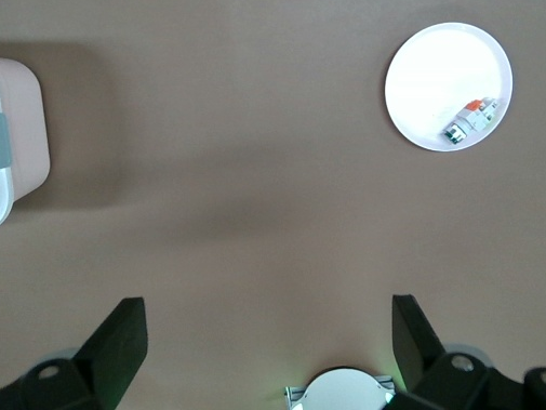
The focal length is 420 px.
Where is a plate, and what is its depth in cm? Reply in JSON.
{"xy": [451, 66], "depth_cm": 60.8}
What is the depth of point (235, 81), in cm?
61.7
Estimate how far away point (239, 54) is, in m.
0.609
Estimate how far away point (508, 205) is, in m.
0.653
